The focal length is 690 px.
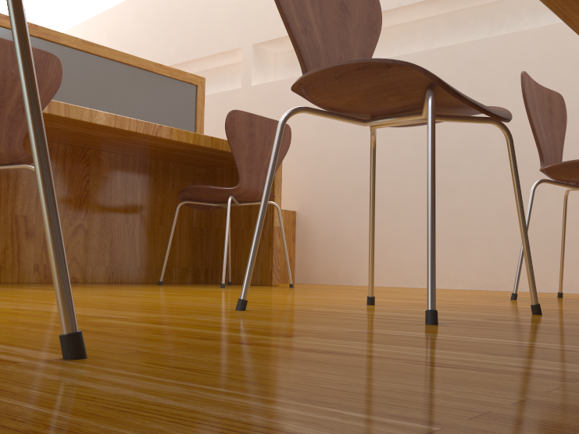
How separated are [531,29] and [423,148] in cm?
74

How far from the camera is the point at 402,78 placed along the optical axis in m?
1.08

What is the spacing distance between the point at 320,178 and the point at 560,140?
70.3 inches

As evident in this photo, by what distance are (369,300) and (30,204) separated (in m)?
1.68

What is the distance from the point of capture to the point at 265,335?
736 millimetres

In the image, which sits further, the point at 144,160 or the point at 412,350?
the point at 144,160

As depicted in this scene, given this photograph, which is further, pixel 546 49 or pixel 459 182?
pixel 459 182

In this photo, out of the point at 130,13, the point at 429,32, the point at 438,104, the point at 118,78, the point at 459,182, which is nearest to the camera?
the point at 438,104

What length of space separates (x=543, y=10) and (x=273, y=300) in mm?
2523

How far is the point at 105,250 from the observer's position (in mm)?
2934

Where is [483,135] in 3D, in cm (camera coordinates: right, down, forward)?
(92, -39, 331)

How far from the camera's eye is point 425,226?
3.47 metres

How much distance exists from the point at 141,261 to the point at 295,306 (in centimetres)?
184

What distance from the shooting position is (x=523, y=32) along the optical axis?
3228 millimetres

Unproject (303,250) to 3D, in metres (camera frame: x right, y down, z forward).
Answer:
(0.08, 0.19, 3.95)

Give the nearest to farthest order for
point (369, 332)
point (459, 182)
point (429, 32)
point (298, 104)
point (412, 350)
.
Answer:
point (412, 350) < point (369, 332) < point (459, 182) < point (429, 32) < point (298, 104)

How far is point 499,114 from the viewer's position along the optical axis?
46.1 inches

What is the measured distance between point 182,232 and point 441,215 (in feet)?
4.15

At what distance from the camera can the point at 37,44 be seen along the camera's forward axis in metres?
2.78

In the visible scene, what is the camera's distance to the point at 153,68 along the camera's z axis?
3.22 m

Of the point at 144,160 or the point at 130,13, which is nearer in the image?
the point at 144,160

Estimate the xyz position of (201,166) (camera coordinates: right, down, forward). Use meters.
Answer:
(-0.42, -0.24, 3.31)

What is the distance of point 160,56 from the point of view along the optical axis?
4886 mm
